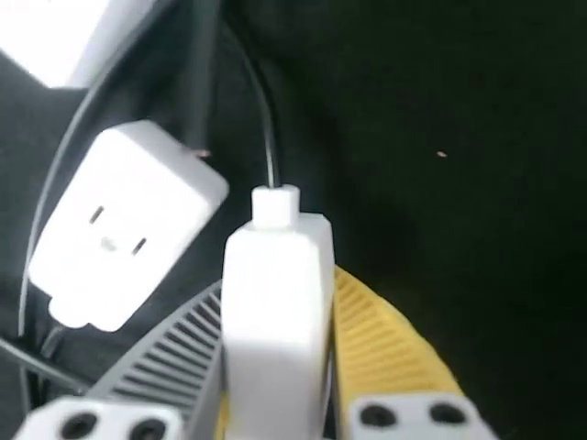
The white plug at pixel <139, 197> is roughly 0.029 metres across.
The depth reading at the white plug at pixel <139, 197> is 0.094 metres.
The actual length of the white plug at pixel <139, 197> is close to 0.056 metres.
